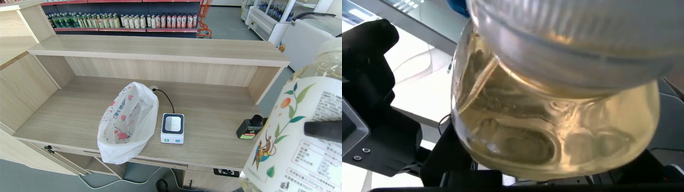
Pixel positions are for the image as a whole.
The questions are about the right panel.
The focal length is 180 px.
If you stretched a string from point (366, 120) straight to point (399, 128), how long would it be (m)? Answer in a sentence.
As the crow flies, point (366, 120) to point (399, 128) is 0.036 m.
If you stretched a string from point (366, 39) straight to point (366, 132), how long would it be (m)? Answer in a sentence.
As the crow flies, point (366, 39) to point (366, 132) is 0.085 m.
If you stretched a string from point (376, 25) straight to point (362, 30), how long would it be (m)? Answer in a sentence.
As the crow flies, point (376, 25) to point (362, 30) is 0.013 m.
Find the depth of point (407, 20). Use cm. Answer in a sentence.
The depth of point (407, 20) is 102.0 cm.
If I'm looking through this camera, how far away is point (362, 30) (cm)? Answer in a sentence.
The distance from the camera to point (362, 30) is 13.9 cm.
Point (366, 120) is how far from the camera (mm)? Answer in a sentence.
The estimated depth of point (366, 120) from the camera is 156 mm.
